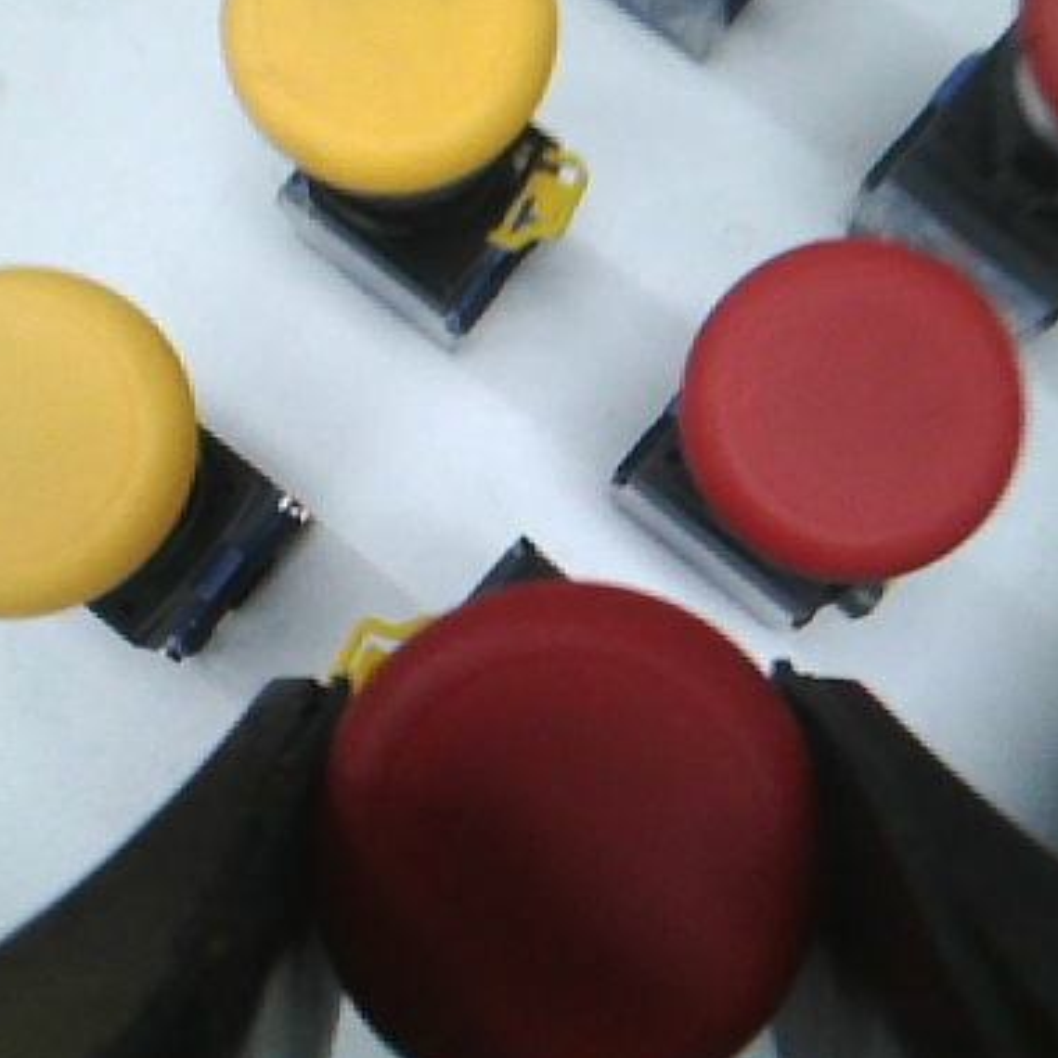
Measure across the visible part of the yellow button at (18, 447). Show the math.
True size ≈ 3.8 cm
Edges: (18, 268), (18, 613)
Size in the image = 613 - 268 = 345 px
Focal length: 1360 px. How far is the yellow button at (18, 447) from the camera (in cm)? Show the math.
Depth = focal length · true size / size in the image = 1360 · 3.8 / 345 = 15.0 cm
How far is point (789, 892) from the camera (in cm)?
10.3
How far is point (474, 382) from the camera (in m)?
0.227
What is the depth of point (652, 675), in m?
0.105
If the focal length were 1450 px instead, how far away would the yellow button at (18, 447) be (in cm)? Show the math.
Depth = focal length · true size / size in the image = 1450 · 3.8 / 345 = 16.0 cm
